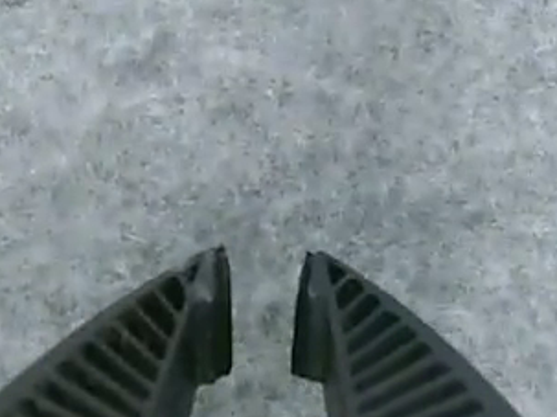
In terms of depth, which comes first from the camera: pixel (x=24, y=403) or pixel (x=144, y=234)? pixel (x=24, y=403)
How far away does pixel (x=388, y=285) sit from the point where this was shot? No need to be exact. 169 millimetres
Need depth of pixel (x=486, y=79) from the camera. No need to be exact. 183 millimetres
Along the viewing direction, how far away is pixel (x=221, y=135)? No need to be exact. 171 millimetres
how far is it pixel (x=144, y=234) to pixel (x=486, y=79)
No need to be exact. 82 millimetres
Estimate the camera's range to pixel (x=45, y=125). No need to be exact. 167 millimetres
Let me know the depth of pixel (x=328, y=237). No need to be exact. 169 millimetres
